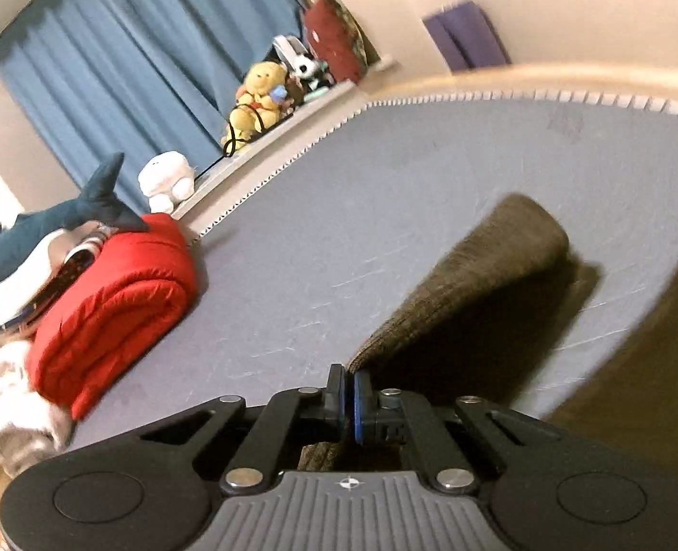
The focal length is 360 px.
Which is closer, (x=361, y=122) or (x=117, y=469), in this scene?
(x=117, y=469)

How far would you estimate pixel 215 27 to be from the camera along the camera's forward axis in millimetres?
1504

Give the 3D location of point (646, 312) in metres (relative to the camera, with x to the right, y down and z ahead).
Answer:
(0.245, 0.026, 0.206)

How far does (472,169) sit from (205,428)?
54.7 cm

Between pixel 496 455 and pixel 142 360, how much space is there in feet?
3.03

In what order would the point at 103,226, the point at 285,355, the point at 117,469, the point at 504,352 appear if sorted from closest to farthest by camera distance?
the point at 117,469 < the point at 504,352 < the point at 285,355 < the point at 103,226

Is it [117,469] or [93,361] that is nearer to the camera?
[117,469]

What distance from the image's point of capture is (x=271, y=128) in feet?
4.23

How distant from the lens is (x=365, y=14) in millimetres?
1099

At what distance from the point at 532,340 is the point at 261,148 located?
46.61 inches

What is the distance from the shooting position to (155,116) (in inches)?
62.33

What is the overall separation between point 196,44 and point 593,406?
6.765 ft

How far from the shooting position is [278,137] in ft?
4.06

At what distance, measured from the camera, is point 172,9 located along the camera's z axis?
53.55 inches

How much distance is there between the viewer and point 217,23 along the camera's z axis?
4.914ft

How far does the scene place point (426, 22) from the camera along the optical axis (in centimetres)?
95.0

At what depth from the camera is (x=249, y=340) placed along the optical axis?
0.54 meters

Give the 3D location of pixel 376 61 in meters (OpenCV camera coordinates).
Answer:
(0.137, -0.835, 1.206)

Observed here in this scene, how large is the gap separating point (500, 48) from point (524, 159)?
768 mm

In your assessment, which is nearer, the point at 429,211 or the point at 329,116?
the point at 429,211

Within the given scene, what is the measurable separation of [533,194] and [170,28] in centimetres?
196.3

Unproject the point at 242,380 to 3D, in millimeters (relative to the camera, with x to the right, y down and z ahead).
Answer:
(-137, 146, 474)

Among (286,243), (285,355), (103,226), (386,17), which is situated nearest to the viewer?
(285,355)
